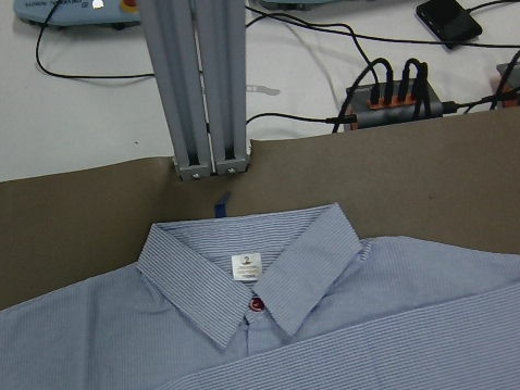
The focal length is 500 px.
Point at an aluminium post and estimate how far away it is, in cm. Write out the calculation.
Position in the image: (198, 80)
Edge pixels: (157, 81), (245, 76)
Apparent size = √((245 - 157)² + (81 - 76)²) = 88 px
Real size ≈ 6.0 cm
Distance from the camera = focal length · real size / apparent size = 500 · 6.0 / 88 = 34.1 cm
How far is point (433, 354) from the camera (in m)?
0.394
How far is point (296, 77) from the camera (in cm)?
62.8
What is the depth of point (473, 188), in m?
0.440
